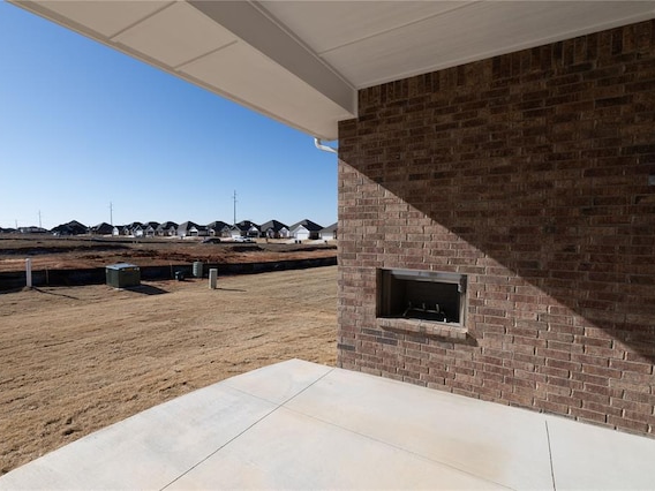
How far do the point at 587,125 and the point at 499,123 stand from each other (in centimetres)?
64

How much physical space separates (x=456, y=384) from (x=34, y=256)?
29297 millimetres

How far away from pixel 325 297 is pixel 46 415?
917 cm

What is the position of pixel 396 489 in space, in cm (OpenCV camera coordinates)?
(42, 151, 204)

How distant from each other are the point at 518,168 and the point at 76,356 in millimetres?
7358

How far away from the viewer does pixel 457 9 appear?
7.86 ft

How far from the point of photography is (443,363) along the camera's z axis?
3317 millimetres

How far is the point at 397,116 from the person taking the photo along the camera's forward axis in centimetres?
354

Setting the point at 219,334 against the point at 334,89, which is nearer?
the point at 334,89

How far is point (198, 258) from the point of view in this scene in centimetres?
2273

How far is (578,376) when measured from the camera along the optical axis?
2.79 metres

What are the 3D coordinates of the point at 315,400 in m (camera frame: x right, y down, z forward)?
(-0.12, 1.49, 3.13)

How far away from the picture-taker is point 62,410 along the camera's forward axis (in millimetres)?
3807

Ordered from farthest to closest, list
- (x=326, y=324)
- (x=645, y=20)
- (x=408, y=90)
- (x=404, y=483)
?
(x=326, y=324) → (x=408, y=90) → (x=645, y=20) → (x=404, y=483)

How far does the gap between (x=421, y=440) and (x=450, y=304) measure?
1.50 meters

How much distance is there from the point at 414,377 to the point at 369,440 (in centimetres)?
112

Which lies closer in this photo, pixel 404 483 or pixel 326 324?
pixel 404 483

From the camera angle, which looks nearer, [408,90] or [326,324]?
[408,90]

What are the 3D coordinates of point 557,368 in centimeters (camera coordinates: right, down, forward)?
(195, 105, 285)

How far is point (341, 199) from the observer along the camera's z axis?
3.85 metres

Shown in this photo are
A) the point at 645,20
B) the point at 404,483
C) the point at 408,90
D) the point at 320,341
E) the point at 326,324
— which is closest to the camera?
the point at 404,483

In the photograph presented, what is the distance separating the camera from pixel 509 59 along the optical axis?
303 cm

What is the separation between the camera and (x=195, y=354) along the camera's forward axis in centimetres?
588
